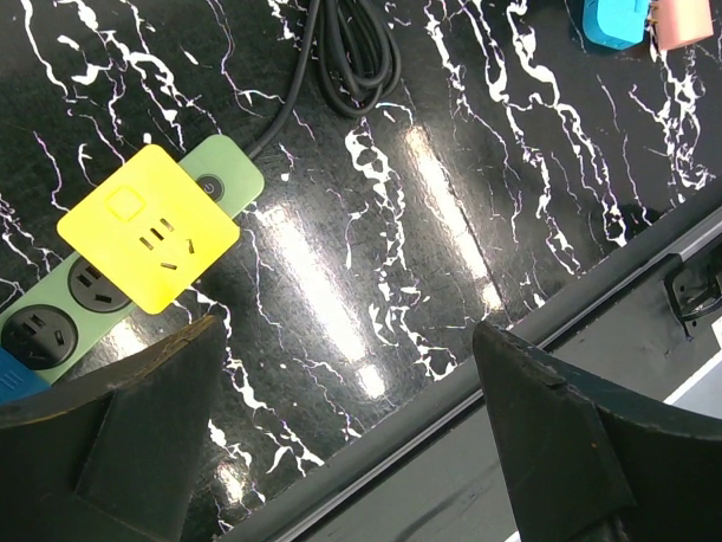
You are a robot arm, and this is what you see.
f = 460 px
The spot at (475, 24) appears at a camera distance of 36 cm.
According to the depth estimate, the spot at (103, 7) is 28 cm from the camera.
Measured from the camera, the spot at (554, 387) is 9 cm away.
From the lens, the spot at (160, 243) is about 21 cm away.
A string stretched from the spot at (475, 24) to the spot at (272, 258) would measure 24 cm.
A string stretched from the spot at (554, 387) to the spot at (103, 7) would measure 32 cm.
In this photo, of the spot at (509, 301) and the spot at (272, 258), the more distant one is the spot at (509, 301).
